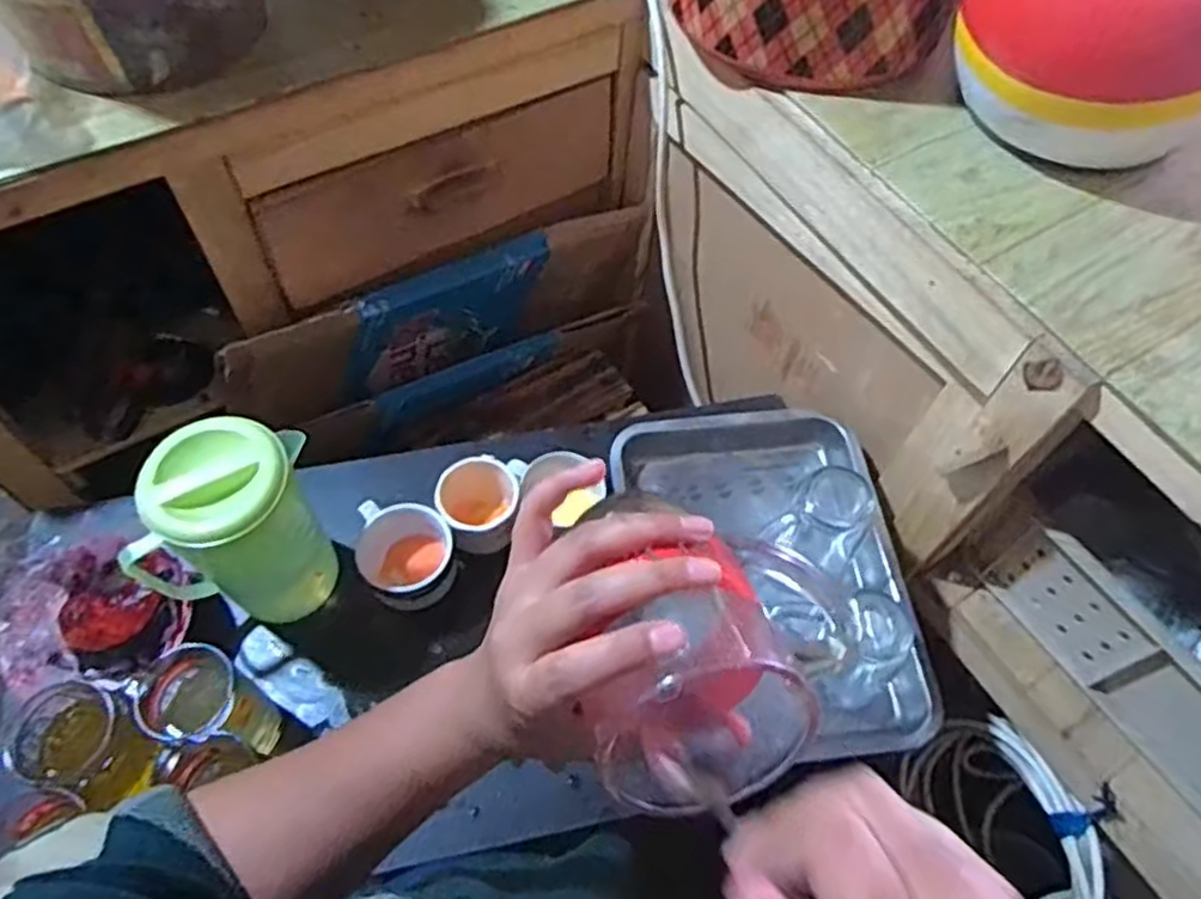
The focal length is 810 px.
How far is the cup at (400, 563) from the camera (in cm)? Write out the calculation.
Opposite edges: (405, 502), (405, 611)
True span ~ 10.4 cm
Span in the image = 611 - 502 = 109 px
Distance = focal length * true span / span in the image = 810 * 10.4 / 109 = 77.3 cm
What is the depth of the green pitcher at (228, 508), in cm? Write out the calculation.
Opposite edges: (118, 555), (337, 556)
True span ~ 19.1 cm
Span in the image = sqrt((337 - 118)**2 + (556 - 555)**2) = 219 px
Distance = focal length * true span / span in the image = 810 * 19.1 / 219 = 70.6 cm
